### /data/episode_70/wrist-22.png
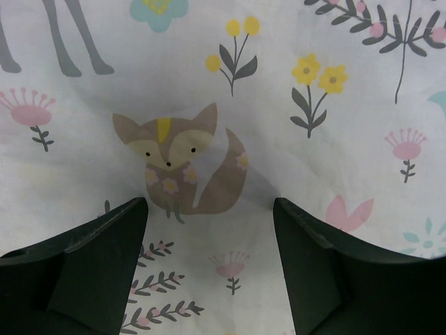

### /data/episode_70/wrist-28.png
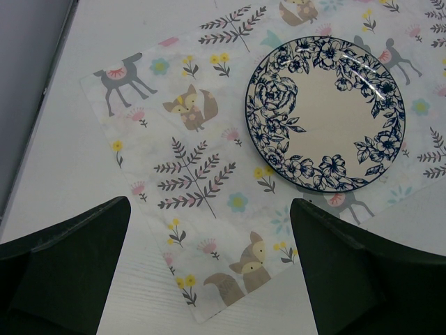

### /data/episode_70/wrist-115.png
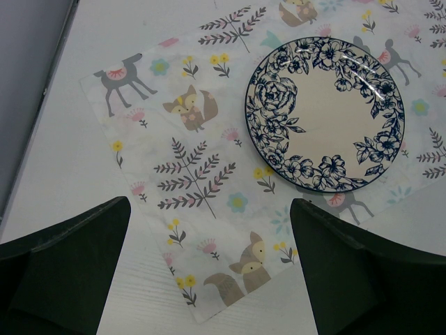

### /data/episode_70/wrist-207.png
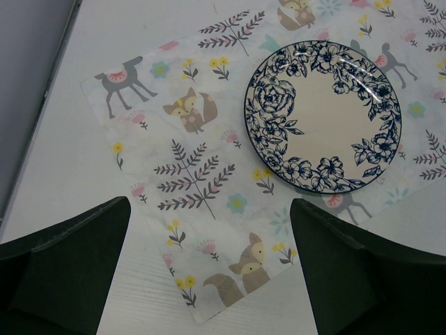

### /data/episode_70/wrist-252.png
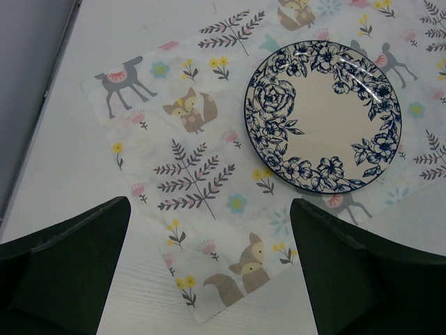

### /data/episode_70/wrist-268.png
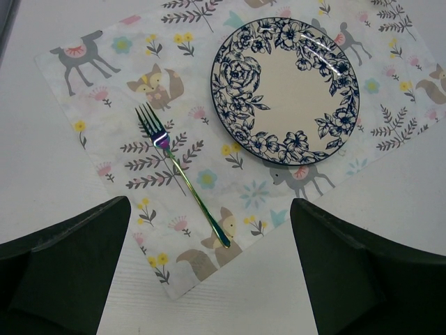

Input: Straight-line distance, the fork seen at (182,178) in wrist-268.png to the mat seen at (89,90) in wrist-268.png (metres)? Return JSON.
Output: {"value_m": 0.163}
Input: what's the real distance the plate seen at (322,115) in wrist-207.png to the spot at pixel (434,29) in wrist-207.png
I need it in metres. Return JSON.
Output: {"value_m": 0.240}
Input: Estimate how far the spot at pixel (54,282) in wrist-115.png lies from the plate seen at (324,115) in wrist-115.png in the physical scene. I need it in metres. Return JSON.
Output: {"value_m": 0.366}
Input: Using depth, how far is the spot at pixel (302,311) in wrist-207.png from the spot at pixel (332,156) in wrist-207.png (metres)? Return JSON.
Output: {"value_m": 0.204}
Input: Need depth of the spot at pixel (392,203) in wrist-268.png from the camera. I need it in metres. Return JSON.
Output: {"value_m": 0.396}
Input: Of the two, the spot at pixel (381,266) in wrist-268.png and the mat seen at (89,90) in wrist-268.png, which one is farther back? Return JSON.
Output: {"value": "mat seen at (89,90) in wrist-268.png"}
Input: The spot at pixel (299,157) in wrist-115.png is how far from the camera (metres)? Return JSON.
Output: {"value_m": 0.358}
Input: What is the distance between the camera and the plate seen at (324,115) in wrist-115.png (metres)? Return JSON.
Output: {"value_m": 0.371}
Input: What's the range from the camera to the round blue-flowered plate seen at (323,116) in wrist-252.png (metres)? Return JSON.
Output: {"value_m": 0.377}
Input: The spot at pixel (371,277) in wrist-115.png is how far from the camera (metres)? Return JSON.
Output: {"value_m": 0.073}
